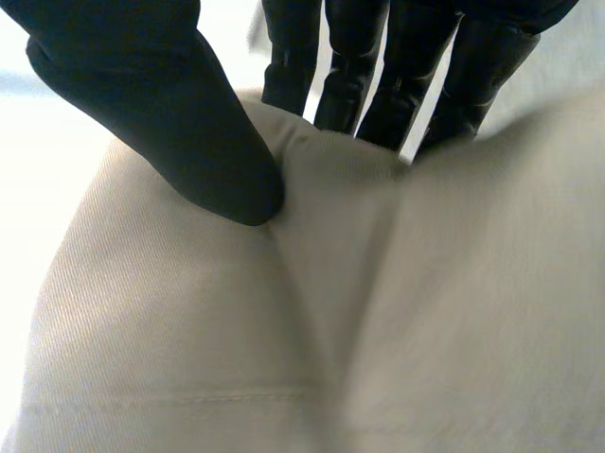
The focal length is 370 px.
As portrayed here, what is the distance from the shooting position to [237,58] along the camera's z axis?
80.0 cm

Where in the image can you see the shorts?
(285, 359)

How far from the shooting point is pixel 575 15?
501 mm

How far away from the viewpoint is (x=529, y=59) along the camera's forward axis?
0.543 meters

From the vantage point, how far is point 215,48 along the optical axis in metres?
0.787
